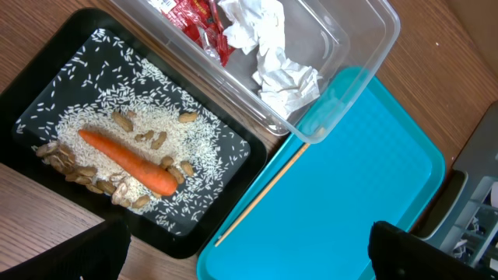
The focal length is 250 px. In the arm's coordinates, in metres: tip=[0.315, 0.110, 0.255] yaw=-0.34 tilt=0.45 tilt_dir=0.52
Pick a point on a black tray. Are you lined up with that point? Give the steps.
Black tray: pixel (47, 78)
Where the gripper would land: (192, 143)
Gap right in the picture ~ -0.159 m
Gap up in the picture ~ 0.081 m
Picture right, in the arm's axes = (cos(yaw), sin(yaw)) = (cos(-0.34), sin(-0.34)) = (0.943, -0.333)
Picture up, in the arm's axes = (-sin(yaw), cos(yaw)) = (0.333, 0.943)
Move = gap right * picture right + gap up * picture up = -0.159 * (0.943, -0.333) + 0.081 * (0.333, 0.943) = (-0.123, 0.129) m
New position = tip + move = (0.315, 0.110) + (-0.123, 0.129) = (0.192, 0.239) m
Length of the move = sqrt((-0.123)**2 + 0.129**2) = 0.178 m
Lined up (within 0.02 m)? 0.178 >= 0.02, so no
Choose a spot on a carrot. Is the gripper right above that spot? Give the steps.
Carrot: pixel (128, 162)
Where the gripper would land: (192, 143)
Gap right in the picture ~ -0.077 m
Gap up in the picture ~ -0.017 m
Picture right, in the arm's axes = (cos(yaw), sin(yaw)) = (cos(-0.34), sin(-0.34)) = (0.943, -0.333)
Picture up, in the arm's axes = (-sin(yaw), cos(yaw)) = (0.333, 0.943)
Move = gap right * picture right + gap up * picture up = -0.077 * (0.943, -0.333) + (-0.017) * (0.333, 0.943) = (-0.078, 0.010) m
New position = tip + move = (0.315, 0.110) + (-0.078, 0.010) = (0.237, 0.120) m
Length of the move = sqrt((-0.078)**2 + 0.010**2) = 0.079 m
Lined up (within 0.02 m)? 0.079 >= 0.02, so no
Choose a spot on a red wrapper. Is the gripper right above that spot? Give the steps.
Red wrapper: pixel (194, 19)
Where the gripper would land: (192, 143)
Gap right in the picture ~ 0.005 m
Gap up in the picture ~ 0.154 m
Picture right, in the arm's axes = (cos(yaw), sin(yaw)) = (cos(-0.34), sin(-0.34)) = (0.943, -0.333)
Picture up, in the arm's axes = (-sin(yaw), cos(yaw)) = (0.333, 0.943)
Move = gap right * picture right + gap up * picture up = 0.005 * (0.943, -0.333) + 0.154 * (0.333, 0.943) = (0.056, 0.144) m
New position = tip + move = (0.315, 0.110) + (0.056, 0.144) = (0.371, 0.254) m
Length of the move = sqrt(0.056**2 + 0.144**2) = 0.155 m
Lined up (within 0.02 m)? 0.155 >= 0.02, so no
